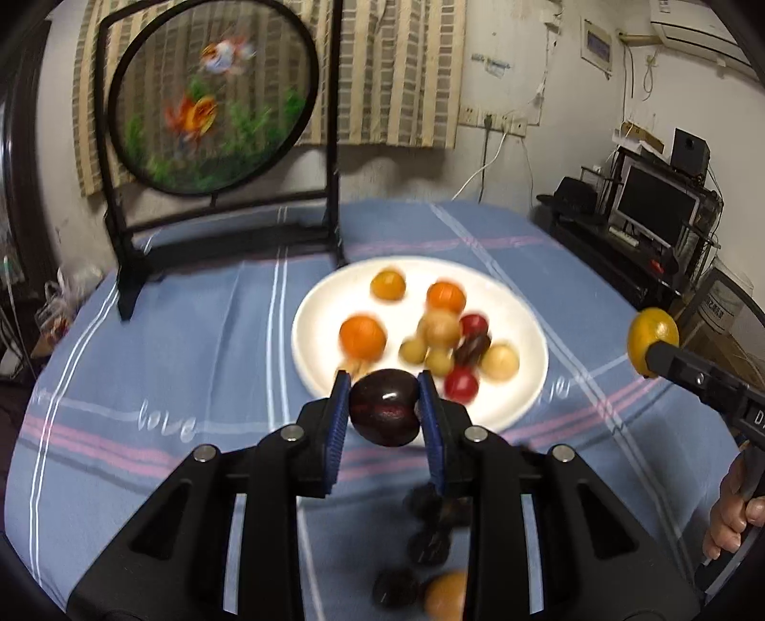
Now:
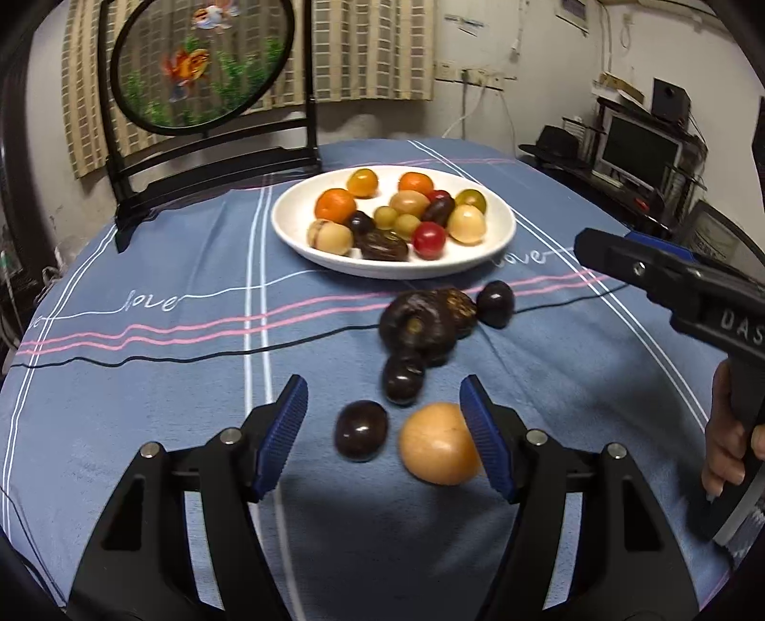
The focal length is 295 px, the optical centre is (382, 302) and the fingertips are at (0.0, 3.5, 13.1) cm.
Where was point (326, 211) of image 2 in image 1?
[353, 344]
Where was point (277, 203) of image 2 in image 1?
[297, 317]
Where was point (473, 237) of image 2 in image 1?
[505, 374]
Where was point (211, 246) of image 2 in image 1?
[226, 352]
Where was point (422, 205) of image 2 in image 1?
[455, 334]
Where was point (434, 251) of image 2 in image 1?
[466, 401]
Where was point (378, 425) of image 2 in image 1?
[411, 595]
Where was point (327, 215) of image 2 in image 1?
[354, 349]
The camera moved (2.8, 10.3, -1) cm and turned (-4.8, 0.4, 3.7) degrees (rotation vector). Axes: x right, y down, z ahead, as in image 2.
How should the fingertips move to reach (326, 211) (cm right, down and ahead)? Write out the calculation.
Match in image 1: (353, 344)
Lens distortion: small
Corrected for the turn = (353, 344) rotated by (4.8, -0.4, -3.7) degrees = (353, 321)
Parallax in y = 321 - 211 = 110 px
Pixels from centre = 321 - 302 = 19 px
Depth = (focal length × move down - pixels from centre × move ahead) / parallax = (295 × 10.3 - 19 × (-1)) / 110 = (3038.5 - (-19)) / 110 = 3057.5 / 110 = 27.8 cm
Right of the camera ≈ -5.5 cm
Down from the camera ≈ -9.0 cm
From the fingertips = (right, down, depth) - fingertips = (-5.5, -9.0, 27.8) - (0.0, 3.5, 13.1) = (-5.5, -12.5, 14.7) cm
Would closing now pinch that exact spot? no
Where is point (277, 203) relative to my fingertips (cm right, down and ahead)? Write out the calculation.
Match in image 1: (297, 317)
Lens distortion: too large to triangulate
Depth ≈ 28.8 cm
Right of the camera ≈ -11.2 cm
Down from the camera ≈ -10.6 cm
From the fingertips = (right, down, depth) - fingertips = (-11.2, -10.6, 28.8) - (0.0, 3.5, 13.1) = (-11.2, -14.1, 15.7) cm
Would closing now pinch that exact spot? no
